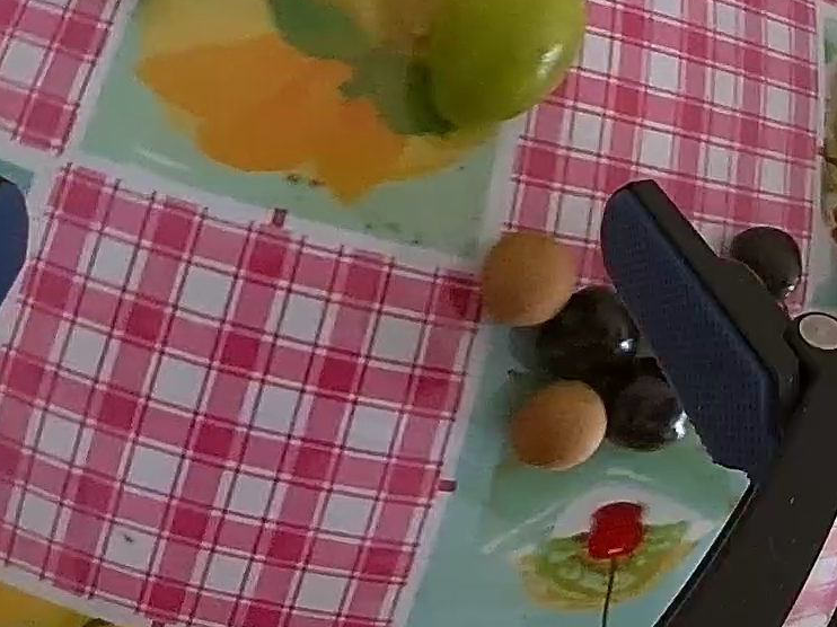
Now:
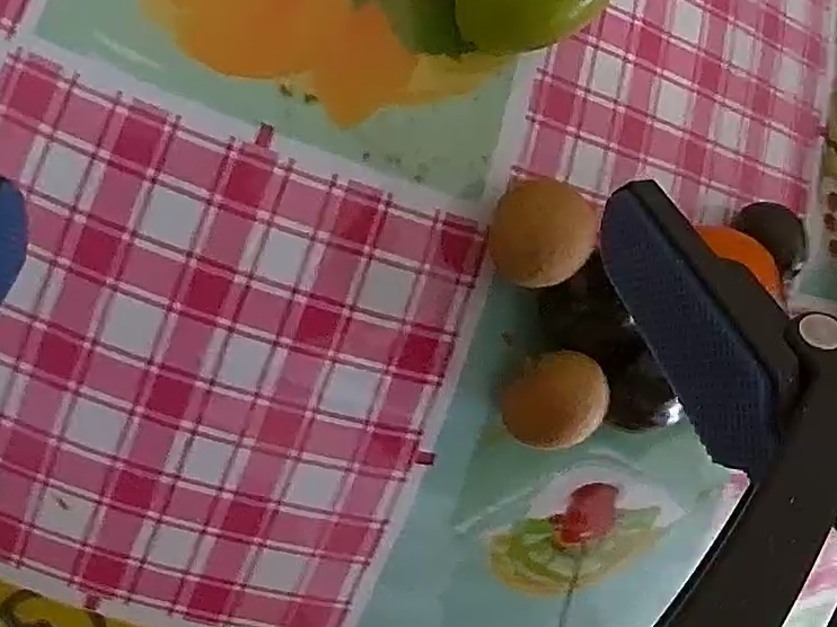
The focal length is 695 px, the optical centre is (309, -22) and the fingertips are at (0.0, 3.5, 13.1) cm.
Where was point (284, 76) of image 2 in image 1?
[291, 166]
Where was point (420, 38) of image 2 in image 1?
[412, 122]
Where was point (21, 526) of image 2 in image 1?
[93, 560]
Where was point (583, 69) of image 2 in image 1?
[563, 129]
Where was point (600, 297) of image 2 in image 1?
[591, 328]
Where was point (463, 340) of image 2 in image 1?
[471, 378]
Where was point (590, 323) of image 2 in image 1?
[582, 353]
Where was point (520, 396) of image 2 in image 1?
[523, 424]
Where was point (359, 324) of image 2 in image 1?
[374, 370]
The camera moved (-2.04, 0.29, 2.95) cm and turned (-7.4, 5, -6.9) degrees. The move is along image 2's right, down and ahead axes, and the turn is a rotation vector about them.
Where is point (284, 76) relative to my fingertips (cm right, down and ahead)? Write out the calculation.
In image 1: (291, 166)
Lens distortion: small
Without the rotation = (291, 166) rotated by (7.4, -5, 6.9) degrees = (215, 67)
Shift in x = 215 - 284 = -69 px
Pixels from centre = 215 - 309 = -94 px
Depth = (focal length * move right - pixels from centre * move ahead) / shift = (695 * (-2.04) - (-94) * 2.95) / (-69) = (-1417.8 - (-277.3)) / (-69) = -1140.5 / (-69) = 16.5 cm
Right of the camera = (x - centre x) * depth / focal length = (284 - 309) * 16.5 / 695 = -0.6 cm
Down from the camera = (y - centre y) * depth / focal length = (76 - (-22)) * 16.5 / 695 = 2.3 cm
From the fingertips = (right, down, depth) - fingertips = (-0.6, 2.3, 16.5) - (0.0, 3.5, 13.1) = (-0.6, -1.2, 3.4) cm
If I closed now, would that point be between the fingertips? no
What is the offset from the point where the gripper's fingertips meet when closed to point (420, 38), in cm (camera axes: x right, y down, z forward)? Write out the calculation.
In image 1: (412, 122)
Lens distortion: small
Without the rotation = (412, 122) rotated by (7.4, -5, 6.9) degrees = (337, 37)
Shift in x = 337 - 420 = -83 px
Pixels from centre = 337 - 309 = 28 px
Depth = (focal length * move right - pixels from centre * move ahead) / shift = (695 * (-2.04) - 28 * 2.95) / (-83) = (-1417.8 - 82.6) / (-83) = -1500.4 / (-83) = 18.1 cm
Right of the camera = (x - centre x) * depth / focal length = (420 - 309) * 18.1 / 695 = 2.9 cm
Down from the camera = (y - centre y) * depth / focal length = (38 - (-22)) * 18.1 / 695 = 1.6 cm
From the fingertips = (right, down, depth) - fingertips = (2.9, 1.6, 18.1) - (0.0, 3.5, 13.1) = (2.9, -1.9, 5.0) cm
If I closed now, would that point be between the fingertips? no
